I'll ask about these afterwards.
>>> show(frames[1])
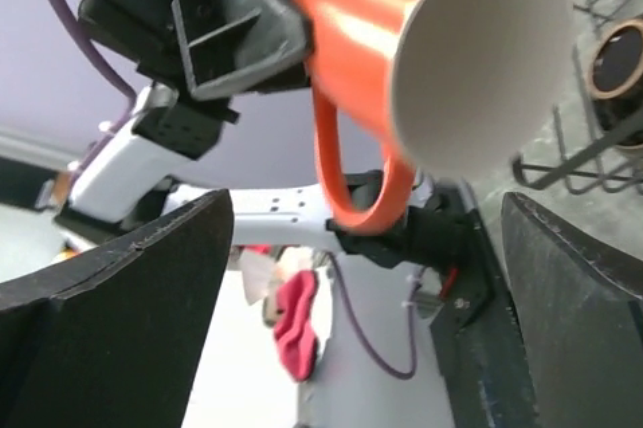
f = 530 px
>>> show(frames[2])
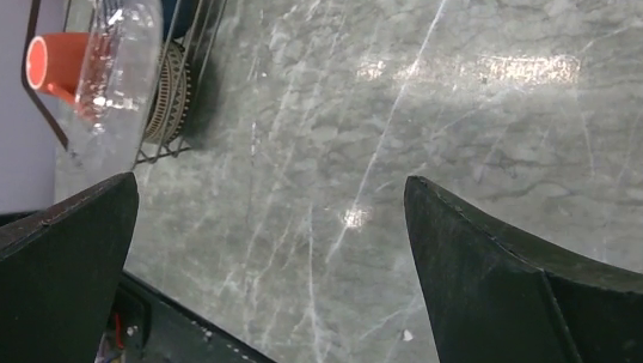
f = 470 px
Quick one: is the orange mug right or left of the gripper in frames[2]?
left
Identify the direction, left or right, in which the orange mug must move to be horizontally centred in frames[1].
left
